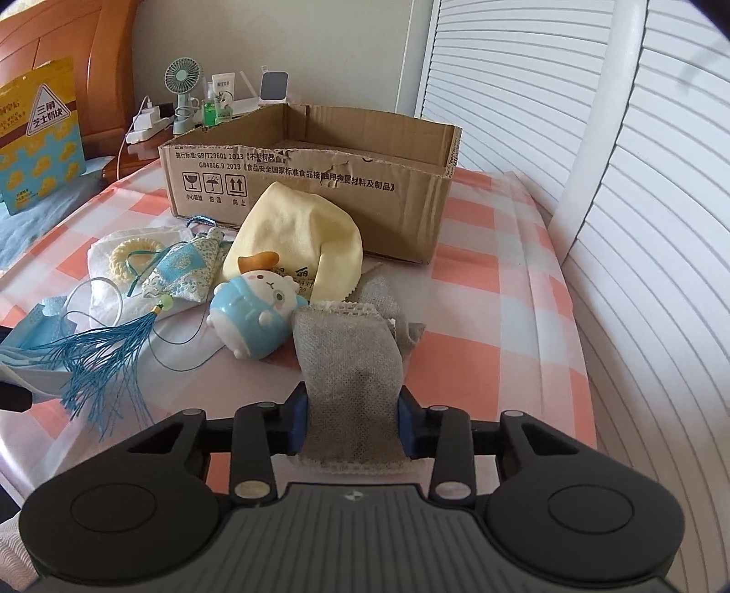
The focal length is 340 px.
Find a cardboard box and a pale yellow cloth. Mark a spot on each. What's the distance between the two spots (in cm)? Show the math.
Cardboard box: pixel (386, 167), depth: about 21.3 cm
Pale yellow cloth: pixel (315, 239), depth: about 20.8 cm
Offset across the image: about 6.9 cm
Depth offset = 21.3 - 20.8 = 0.5 cm
Straight-line distance = sqrt(offset across the image^2 + depth offset^2) = sqrt(6.9^2 + 0.5^2) = 6.9 cm
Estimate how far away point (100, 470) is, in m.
0.05
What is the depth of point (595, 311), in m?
0.31
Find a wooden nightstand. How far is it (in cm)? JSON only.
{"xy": [138, 155], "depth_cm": 59.8}
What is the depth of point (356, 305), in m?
0.17
